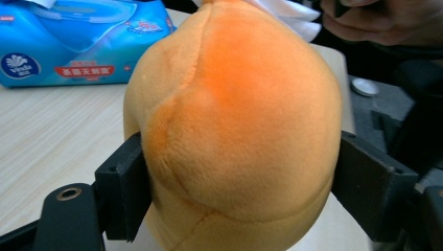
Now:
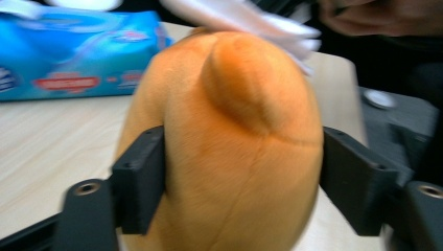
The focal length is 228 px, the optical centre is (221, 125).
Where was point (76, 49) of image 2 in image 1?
[93, 39]
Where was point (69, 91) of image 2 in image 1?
[85, 78]
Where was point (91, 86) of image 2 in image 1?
[107, 74]
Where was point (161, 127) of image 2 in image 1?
hidden
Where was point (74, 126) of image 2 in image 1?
[94, 111]
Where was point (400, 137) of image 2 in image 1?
[381, 123]
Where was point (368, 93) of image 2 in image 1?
[355, 81]
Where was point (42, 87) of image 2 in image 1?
[60, 74]
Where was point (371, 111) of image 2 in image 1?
[357, 99]
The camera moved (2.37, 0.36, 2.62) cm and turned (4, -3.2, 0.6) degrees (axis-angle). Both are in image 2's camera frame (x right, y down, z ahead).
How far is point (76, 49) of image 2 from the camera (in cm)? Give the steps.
Same point in image 1: (93, 39)
Lens distortion: small
With the camera's turn undone = (93, 39) rotated by (-4, 3.2, -0.6) degrees = (111, 60)
Disparity in x = 111 - 76 = 35 px
Pixels from centre = 111 - 221 = -110 px
Depth = (focal length × move right - pixels from centre × move ahead) / disparity = (228 × 2.37 - (-110) × 2.62) / 35 = (540.36 - (-288.2)) / 35 = 828.56 / 35 = 23.7 cm
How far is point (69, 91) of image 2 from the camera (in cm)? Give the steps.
Same point in image 1: (85, 78)
Lens distortion: small
With the camera's turn undone = (85, 78) rotated by (-4, 3.2, -0.6) degrees = (103, 97)
Disparity in x = 103 - 69 = 34 px
Pixels from centre = 103 - 221 = -118 px
Depth = (focal length × move right - pixels from centre × move ahead) / disparity = (228 × 2.37 - (-118) × 2.62) / 34 = (540.36 - (-309.16)) / 34 = 849.52 / 34 = 25.0 cm
